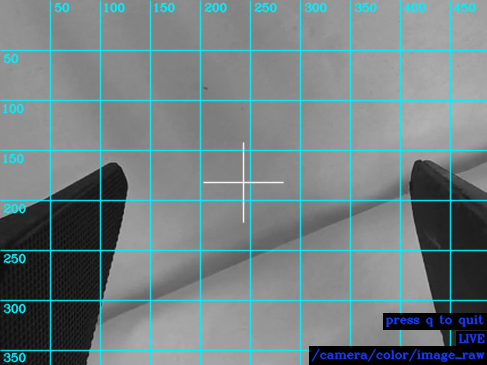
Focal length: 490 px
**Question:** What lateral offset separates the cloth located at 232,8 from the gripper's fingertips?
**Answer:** left: 1.7 cm

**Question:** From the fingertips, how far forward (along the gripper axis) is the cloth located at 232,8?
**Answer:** about 11.1 cm

